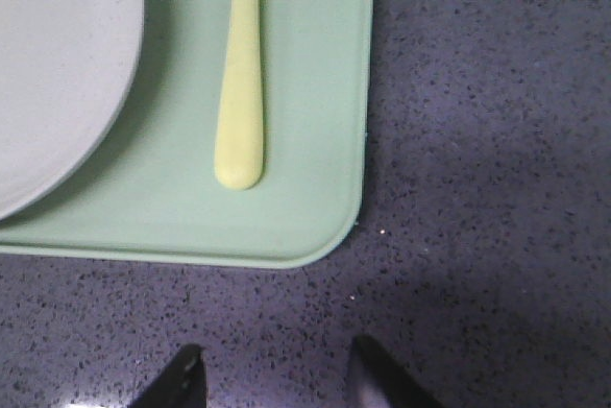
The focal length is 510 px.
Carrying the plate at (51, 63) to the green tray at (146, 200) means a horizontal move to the right in the frame.
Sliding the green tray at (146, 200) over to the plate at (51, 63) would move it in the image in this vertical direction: up.
